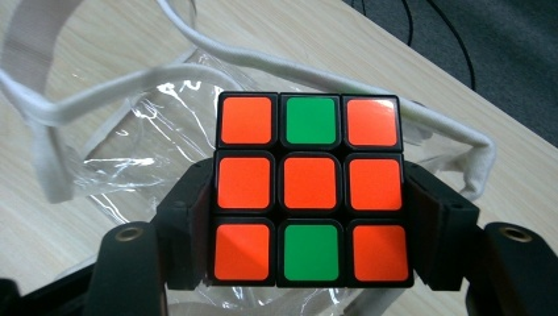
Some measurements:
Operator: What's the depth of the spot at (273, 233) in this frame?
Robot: Somewhere near 78 mm.
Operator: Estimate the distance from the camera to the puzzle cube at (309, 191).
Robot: It's 81 mm away.
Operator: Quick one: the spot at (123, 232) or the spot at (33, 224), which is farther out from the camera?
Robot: the spot at (33, 224)
